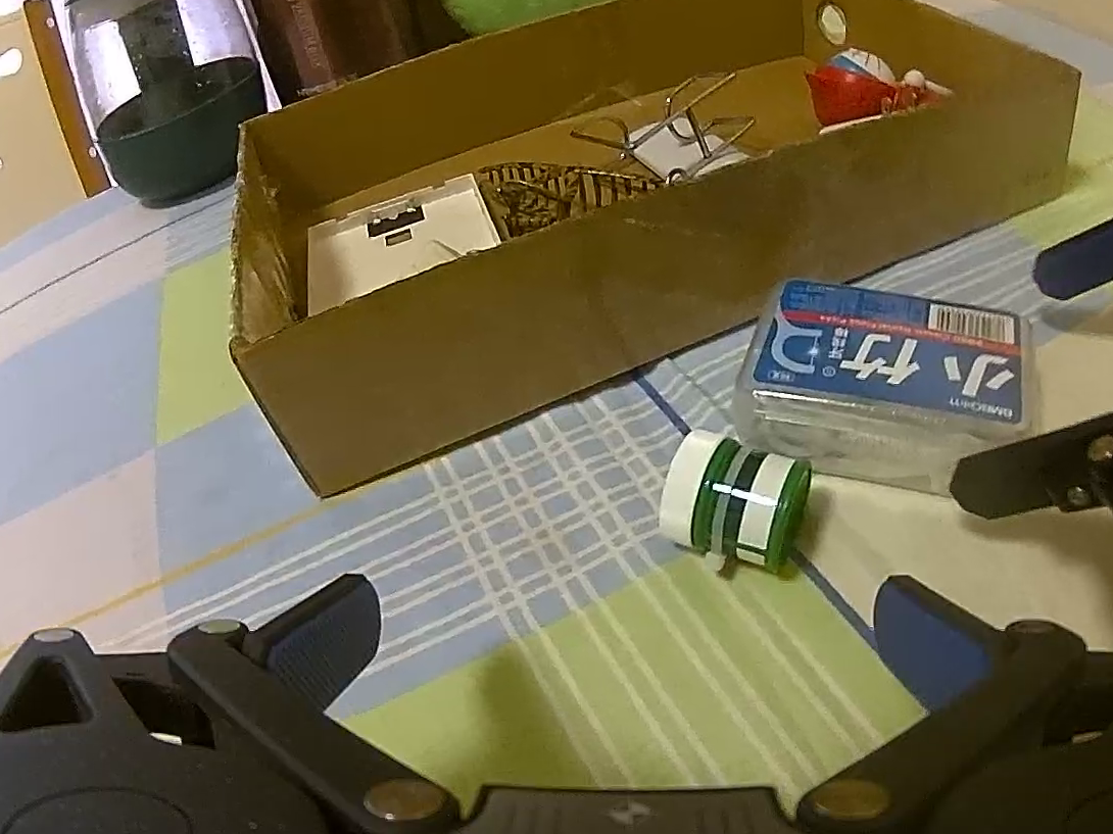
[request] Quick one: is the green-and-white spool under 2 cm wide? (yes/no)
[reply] no
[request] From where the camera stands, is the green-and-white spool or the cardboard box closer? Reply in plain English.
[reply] For the green-and-white spool versus the cardboard box, closer to the camera is the green-and-white spool.
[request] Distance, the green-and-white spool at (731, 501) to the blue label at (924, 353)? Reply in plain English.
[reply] A string stretched from the green-and-white spool at (731, 501) to the blue label at (924, 353) would measure 7.1 cm.
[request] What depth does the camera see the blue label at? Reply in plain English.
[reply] Along the camera's viewing axis, the blue label is 20.4 cm out.
